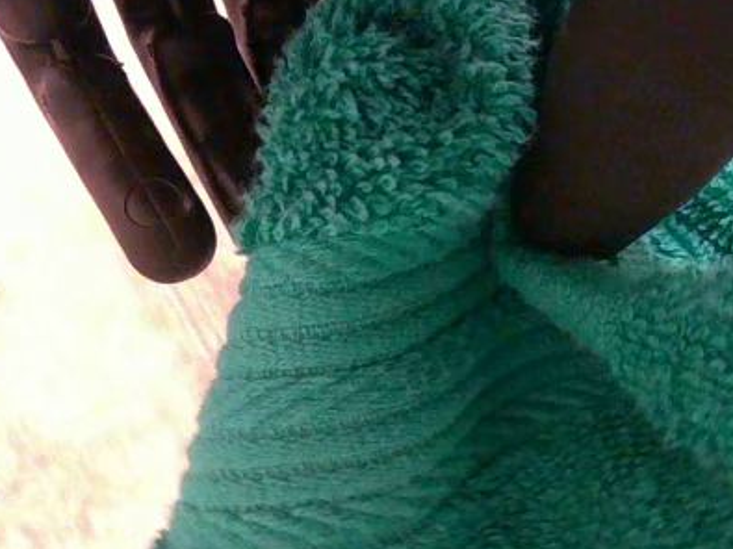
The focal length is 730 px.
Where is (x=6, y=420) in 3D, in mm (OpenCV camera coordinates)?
(-294, 119, 592)

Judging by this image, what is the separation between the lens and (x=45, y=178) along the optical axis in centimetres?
62.4

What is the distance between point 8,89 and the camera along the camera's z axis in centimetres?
62.3

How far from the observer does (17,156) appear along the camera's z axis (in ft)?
2.029

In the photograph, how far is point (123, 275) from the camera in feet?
2.098

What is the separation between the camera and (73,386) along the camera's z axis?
2.014 ft

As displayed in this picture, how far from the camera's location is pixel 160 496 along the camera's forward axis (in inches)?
24.77

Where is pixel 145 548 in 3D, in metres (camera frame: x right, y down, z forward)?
(-0.188, 0.234, 0.620)

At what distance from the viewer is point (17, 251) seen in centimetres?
61.0

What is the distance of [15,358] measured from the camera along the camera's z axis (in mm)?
600

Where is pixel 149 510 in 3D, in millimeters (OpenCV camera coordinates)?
(-186, 203, 624)

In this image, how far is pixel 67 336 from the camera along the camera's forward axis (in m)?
0.617
